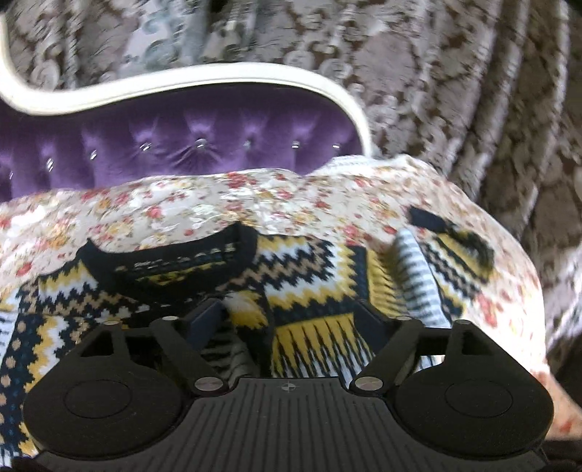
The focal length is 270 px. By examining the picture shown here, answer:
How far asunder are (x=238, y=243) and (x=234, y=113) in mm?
267

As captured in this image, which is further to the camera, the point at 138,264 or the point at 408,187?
the point at 408,187

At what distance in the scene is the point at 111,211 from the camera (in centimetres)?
31.0

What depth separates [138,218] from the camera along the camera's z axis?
0.30m

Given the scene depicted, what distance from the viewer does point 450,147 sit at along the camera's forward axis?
621 millimetres

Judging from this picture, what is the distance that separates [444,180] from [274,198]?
0.51 m

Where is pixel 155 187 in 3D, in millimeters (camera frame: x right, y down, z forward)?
(-193, -81, 361)

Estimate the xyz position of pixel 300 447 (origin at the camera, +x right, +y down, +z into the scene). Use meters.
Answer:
(0.003, 0.037, 0.039)

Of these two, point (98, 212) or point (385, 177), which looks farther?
point (385, 177)

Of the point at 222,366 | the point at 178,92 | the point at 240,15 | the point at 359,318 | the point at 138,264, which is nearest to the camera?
the point at 359,318

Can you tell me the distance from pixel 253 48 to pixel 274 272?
417mm

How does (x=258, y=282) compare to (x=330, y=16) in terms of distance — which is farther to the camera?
(x=330, y=16)

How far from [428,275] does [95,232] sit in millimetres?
394

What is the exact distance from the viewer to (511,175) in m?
0.53

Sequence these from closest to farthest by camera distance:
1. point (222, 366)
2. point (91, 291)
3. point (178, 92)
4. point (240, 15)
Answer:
point (222, 366) < point (91, 291) < point (240, 15) < point (178, 92)

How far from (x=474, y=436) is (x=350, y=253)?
0.948ft

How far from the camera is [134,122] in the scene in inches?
14.43

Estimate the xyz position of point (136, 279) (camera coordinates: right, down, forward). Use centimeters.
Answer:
(-14.4, 3.5, 23.0)

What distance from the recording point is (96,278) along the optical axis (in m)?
0.21

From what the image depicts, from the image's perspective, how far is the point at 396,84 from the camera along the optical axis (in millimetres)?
515

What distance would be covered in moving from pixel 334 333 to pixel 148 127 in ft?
1.35

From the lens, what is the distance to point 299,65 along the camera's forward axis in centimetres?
46.1

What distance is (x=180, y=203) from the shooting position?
0.35m
